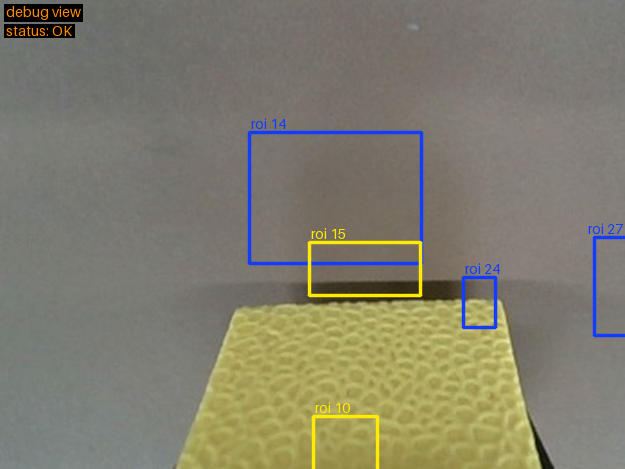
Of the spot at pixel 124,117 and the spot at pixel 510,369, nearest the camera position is the spot at pixel 510,369.
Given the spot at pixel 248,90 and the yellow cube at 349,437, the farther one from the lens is the spot at pixel 248,90.
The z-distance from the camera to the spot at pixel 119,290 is 18.9 centimetres.
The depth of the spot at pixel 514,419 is 11.7 centimetres.
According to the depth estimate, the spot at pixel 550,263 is 16.7 centimetres from the camera.
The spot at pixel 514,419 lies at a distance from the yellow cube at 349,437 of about 2.8 centimetres.
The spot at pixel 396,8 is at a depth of 14.5 centimetres.
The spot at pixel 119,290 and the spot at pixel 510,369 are 10.5 centimetres apart.
